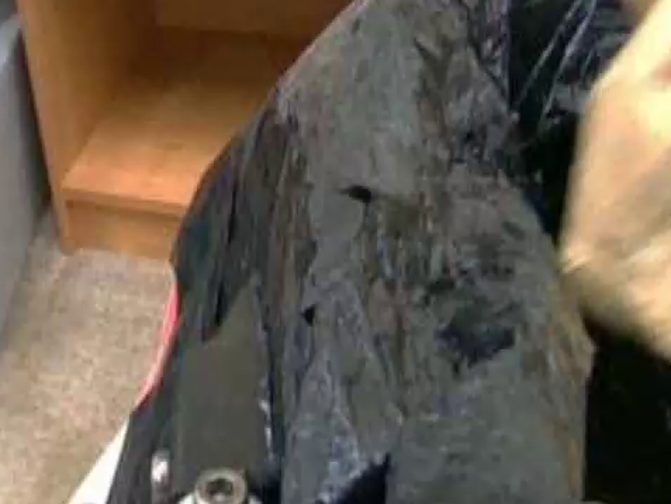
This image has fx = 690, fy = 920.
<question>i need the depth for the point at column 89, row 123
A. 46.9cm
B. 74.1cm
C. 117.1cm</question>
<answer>B</answer>
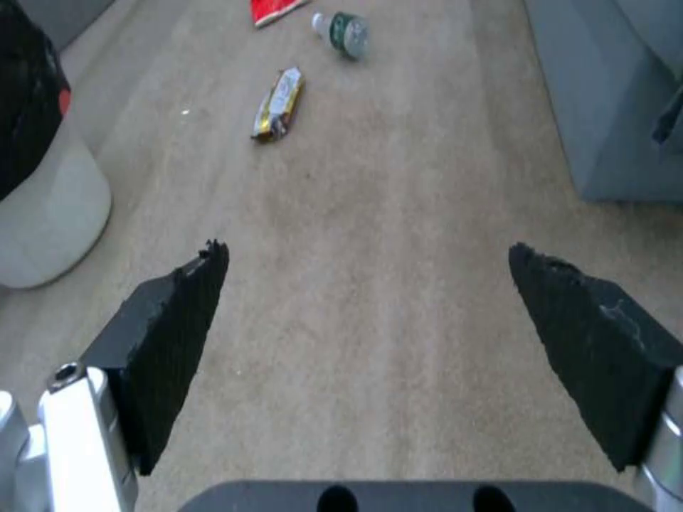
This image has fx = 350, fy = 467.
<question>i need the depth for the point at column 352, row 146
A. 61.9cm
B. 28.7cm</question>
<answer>A</answer>
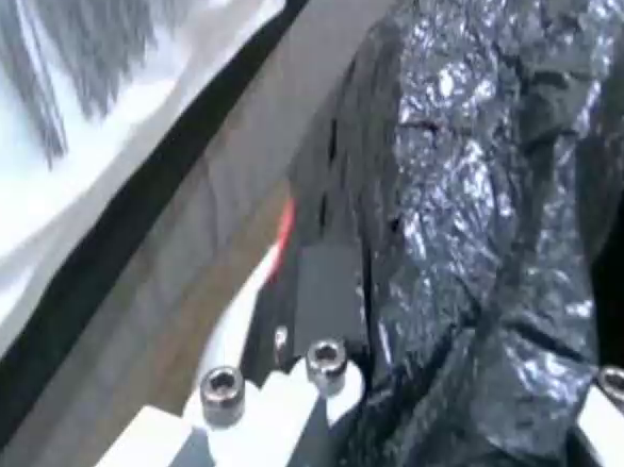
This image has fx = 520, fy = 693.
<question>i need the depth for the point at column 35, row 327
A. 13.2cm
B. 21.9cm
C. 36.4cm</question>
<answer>C</answer>
